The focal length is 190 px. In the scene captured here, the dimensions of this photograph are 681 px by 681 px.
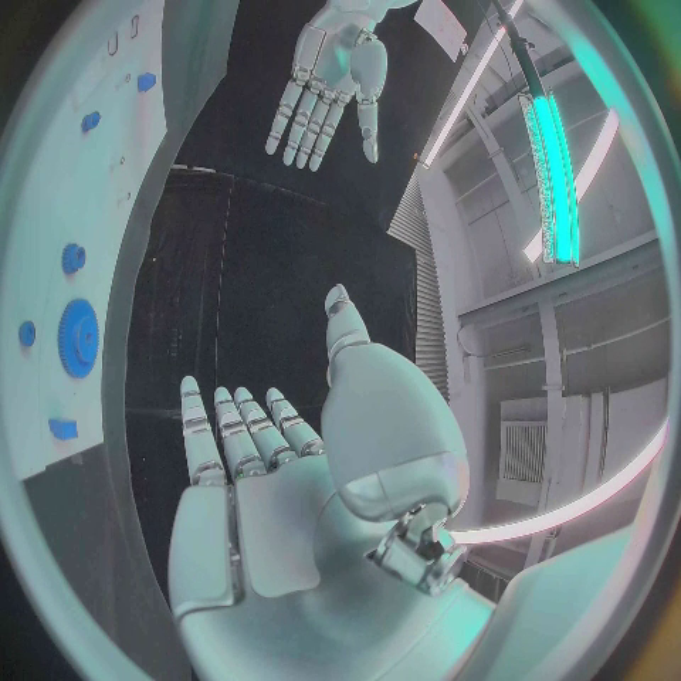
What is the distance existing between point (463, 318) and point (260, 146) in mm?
2027

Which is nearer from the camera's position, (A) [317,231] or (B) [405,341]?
(A) [317,231]

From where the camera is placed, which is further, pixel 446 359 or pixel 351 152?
pixel 446 359

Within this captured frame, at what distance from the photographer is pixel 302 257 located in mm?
879

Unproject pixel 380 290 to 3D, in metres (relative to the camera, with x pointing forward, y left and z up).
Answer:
(1.092, -0.277, 0.235)

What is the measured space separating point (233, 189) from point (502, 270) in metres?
2.776

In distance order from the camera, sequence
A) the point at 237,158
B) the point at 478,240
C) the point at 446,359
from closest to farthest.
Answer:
the point at 237,158 < the point at 446,359 < the point at 478,240

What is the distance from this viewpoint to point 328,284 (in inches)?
36.37

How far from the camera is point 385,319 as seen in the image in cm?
108.8

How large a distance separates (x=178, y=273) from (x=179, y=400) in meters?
0.415

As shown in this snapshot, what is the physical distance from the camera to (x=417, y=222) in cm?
150.3

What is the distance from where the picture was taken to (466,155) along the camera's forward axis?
1.793 meters

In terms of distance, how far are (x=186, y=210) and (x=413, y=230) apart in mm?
1587

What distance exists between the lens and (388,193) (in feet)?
3.407

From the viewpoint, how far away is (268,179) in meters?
0.815

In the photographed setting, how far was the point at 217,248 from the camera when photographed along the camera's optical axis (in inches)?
27.64

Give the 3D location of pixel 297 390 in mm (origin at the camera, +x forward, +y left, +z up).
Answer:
(825, 161, -179)

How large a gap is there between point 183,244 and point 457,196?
310.3 cm

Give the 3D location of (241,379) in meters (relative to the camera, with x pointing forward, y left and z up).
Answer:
(0.731, 0.378, -0.130)

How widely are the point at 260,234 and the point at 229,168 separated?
347 mm

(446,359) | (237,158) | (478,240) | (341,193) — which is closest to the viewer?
(237,158)

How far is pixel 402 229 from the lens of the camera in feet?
4.472
